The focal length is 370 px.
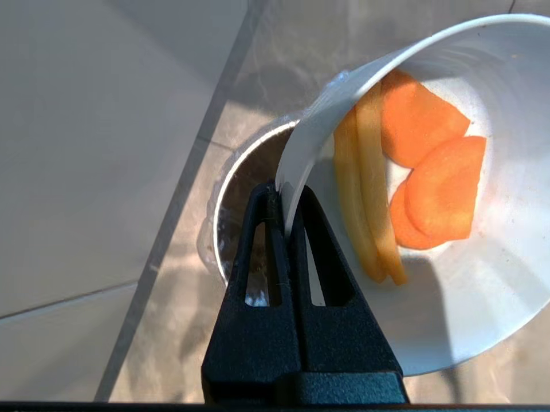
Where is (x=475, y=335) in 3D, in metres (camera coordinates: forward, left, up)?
(0.138, -0.072, -0.047)

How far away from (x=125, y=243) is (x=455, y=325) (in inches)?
16.17

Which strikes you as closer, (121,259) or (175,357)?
(121,259)

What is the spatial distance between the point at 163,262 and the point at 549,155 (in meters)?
0.597

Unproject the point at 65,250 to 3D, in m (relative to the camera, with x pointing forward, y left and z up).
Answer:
(0.354, 0.207, -0.044)

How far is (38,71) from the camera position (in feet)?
0.826

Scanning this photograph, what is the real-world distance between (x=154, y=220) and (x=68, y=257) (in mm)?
169

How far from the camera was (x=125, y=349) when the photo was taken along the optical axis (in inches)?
25.22

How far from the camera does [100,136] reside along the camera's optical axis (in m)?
0.339

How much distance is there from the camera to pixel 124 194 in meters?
0.419

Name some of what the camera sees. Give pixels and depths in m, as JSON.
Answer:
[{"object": "dish", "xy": [529, 189], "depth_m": 0.140}, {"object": "scraps", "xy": [432, 172], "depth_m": 0.142}]

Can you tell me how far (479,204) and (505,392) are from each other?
0.552m

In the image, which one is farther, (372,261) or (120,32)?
(120,32)

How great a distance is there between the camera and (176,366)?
0.627 meters

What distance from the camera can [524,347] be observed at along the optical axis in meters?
0.565

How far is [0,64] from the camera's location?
0.224 meters

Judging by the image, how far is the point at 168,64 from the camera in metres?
0.402

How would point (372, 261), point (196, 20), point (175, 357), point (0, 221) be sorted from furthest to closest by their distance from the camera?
1. point (175, 357)
2. point (196, 20)
3. point (0, 221)
4. point (372, 261)
